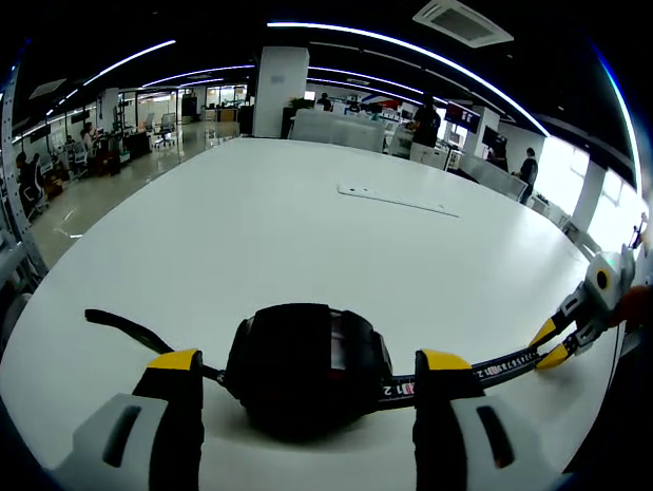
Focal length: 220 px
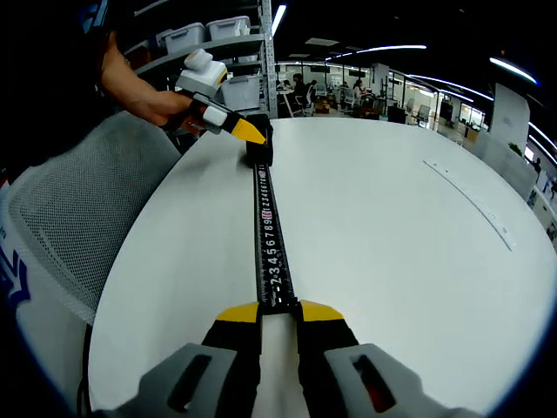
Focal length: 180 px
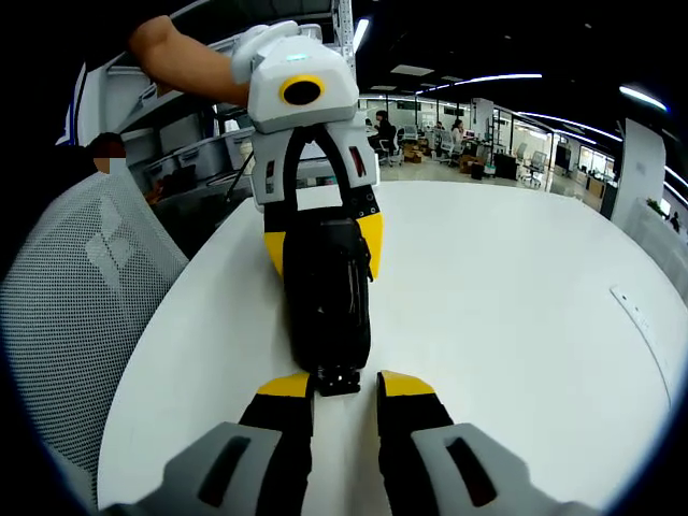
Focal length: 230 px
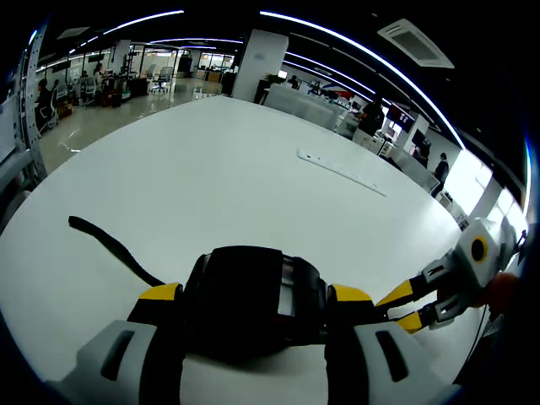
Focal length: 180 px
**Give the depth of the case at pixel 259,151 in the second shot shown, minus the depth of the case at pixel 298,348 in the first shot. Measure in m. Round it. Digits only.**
0.21

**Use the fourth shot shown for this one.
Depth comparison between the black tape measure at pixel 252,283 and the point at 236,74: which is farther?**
point at 236,74

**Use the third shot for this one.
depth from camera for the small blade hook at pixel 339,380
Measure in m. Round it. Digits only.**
0.12

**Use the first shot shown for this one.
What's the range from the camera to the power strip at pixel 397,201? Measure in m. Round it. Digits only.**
0.46

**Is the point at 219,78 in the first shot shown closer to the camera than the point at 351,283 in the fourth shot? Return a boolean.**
False

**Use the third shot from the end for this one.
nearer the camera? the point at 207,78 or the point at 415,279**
point at 415,279

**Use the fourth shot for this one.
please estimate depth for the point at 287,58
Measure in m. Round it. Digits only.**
4.51

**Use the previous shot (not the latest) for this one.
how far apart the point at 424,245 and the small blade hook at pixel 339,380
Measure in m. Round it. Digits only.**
0.19

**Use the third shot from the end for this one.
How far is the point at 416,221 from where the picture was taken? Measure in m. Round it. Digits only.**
0.18

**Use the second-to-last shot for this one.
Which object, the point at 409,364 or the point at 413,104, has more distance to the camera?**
point at 413,104

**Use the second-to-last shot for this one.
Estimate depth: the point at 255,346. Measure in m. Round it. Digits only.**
0.15

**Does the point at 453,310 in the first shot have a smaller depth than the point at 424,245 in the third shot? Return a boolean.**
True

